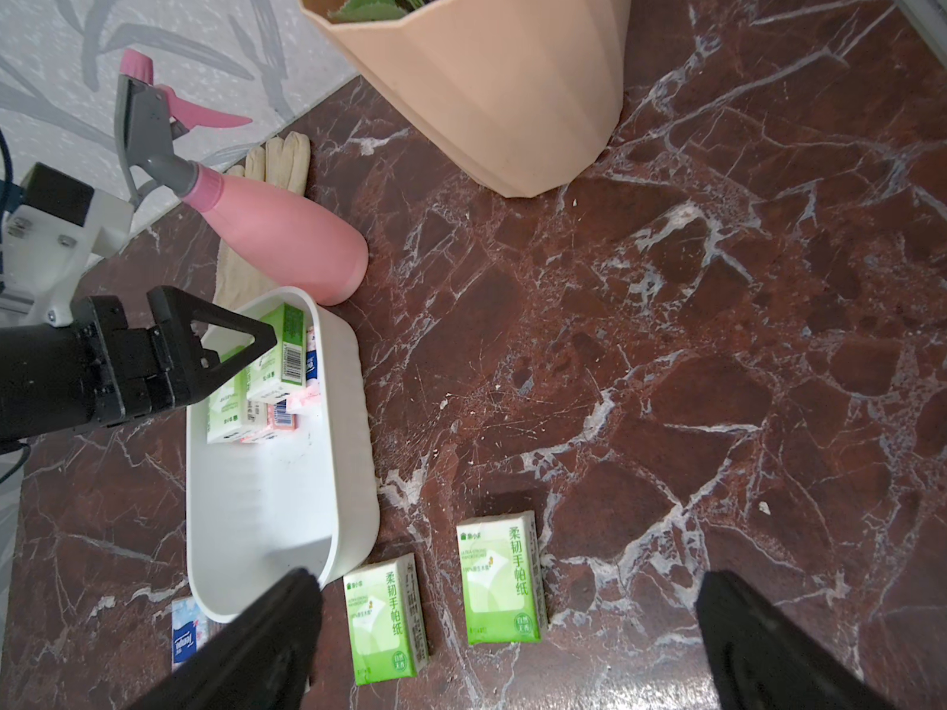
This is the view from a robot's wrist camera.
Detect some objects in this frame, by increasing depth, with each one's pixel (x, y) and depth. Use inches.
- beige plant pot: [523, 96]; 9.3 in
- green tissue pack: [503, 592]; 10.7 in
- green tissue pack: [387, 632]; 11.7 in
- pink spray bottle: [293, 239]; 13.7 in
- blue tissue pack: [191, 628]; 14.5 in
- white plastic bin: [258, 513]; 15.5 in
- beige glove: [284, 163]; 18.8 in

